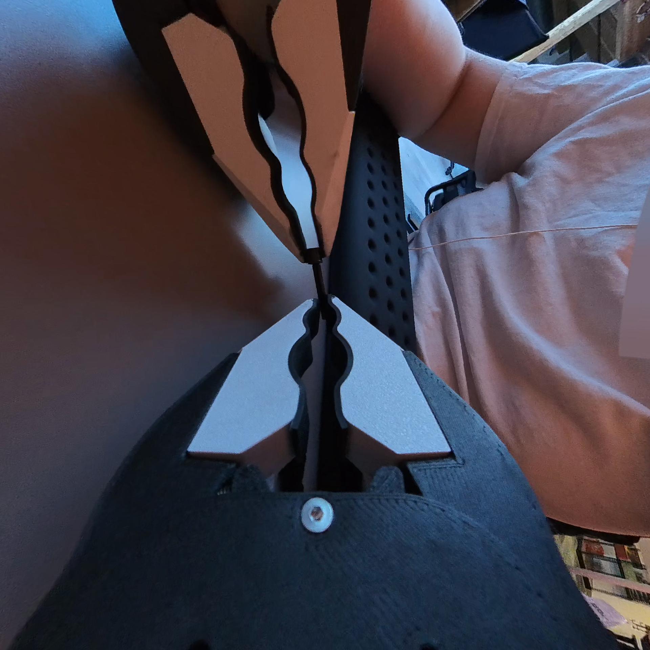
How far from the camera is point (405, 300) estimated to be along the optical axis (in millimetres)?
234

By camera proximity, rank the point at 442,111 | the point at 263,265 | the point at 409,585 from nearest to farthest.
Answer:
the point at 409,585 → the point at 263,265 → the point at 442,111

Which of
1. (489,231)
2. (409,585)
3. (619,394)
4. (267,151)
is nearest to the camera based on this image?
(409,585)

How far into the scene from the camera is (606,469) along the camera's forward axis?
0.194 m

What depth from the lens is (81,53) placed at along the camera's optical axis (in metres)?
0.105

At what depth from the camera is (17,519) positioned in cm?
6.9

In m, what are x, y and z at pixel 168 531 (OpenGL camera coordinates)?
(-0.028, -0.037, -0.048)

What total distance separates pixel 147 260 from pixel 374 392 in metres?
0.099

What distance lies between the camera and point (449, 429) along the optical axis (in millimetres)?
69

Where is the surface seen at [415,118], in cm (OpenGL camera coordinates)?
(10.2, 23.3, -30.8)

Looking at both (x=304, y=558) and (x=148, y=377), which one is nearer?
(x=304, y=558)

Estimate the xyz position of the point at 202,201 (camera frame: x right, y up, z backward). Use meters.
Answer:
(-0.059, 0.059, -0.131)

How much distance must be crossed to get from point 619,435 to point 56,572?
293mm

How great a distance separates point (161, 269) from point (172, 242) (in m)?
0.014

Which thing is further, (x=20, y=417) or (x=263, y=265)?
(x=263, y=265)

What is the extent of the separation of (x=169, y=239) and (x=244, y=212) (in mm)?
49

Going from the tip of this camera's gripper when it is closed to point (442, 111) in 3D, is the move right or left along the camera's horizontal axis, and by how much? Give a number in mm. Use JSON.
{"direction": "right", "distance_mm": 134}

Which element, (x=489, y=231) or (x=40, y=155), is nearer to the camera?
(x=40, y=155)

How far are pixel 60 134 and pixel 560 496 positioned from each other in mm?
367

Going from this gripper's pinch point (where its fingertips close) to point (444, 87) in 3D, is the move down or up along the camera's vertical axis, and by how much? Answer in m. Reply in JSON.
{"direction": "up", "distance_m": 0.236}

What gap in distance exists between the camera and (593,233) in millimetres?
221

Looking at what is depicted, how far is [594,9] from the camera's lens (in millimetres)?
3861

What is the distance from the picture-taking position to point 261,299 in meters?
0.145

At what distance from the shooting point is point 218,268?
130 millimetres

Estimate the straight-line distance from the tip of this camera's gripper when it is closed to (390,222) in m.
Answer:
0.136

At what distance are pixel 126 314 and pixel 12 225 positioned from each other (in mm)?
37

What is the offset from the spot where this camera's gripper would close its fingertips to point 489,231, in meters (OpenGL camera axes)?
(0.162, 0.078, -0.115)
